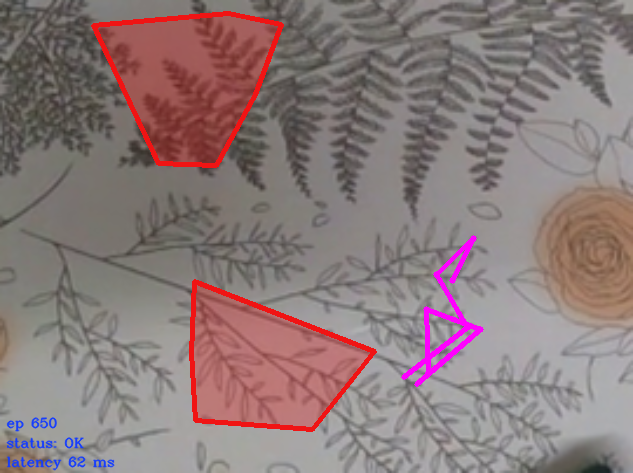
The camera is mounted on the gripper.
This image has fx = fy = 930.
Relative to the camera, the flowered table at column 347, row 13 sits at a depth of 27.7 centimeters.
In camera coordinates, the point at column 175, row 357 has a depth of 25.5 centimeters.
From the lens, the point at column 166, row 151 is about 26.8 centimeters away.
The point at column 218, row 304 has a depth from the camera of 25.8 centimeters.
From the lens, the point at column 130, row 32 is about 27.6 centimeters away.
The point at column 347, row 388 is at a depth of 25.2 centimeters.
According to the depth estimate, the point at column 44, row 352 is 25.6 centimeters from the camera.
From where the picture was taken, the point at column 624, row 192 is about 26.3 centimeters away.
